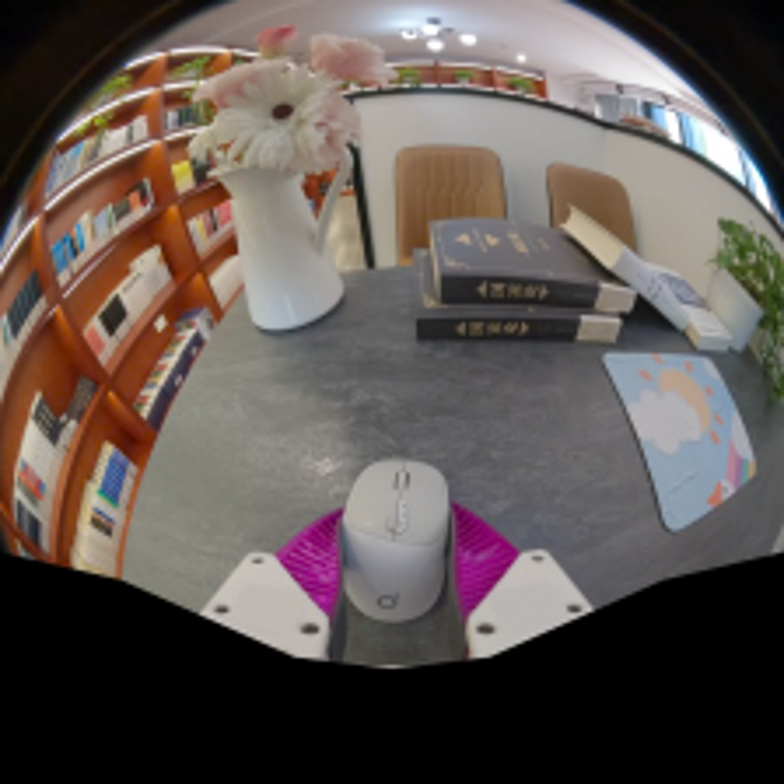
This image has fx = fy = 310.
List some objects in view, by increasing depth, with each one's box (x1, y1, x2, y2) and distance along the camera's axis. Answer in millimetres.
thick black book: [413, 248, 623, 343], 279 mm
thick black book: [430, 217, 637, 312], 280 mm
white pitcher vase: [214, 150, 350, 332], 308 mm
brown leather chair: [546, 164, 637, 248], 675 mm
brown leather chair: [396, 147, 508, 266], 918 mm

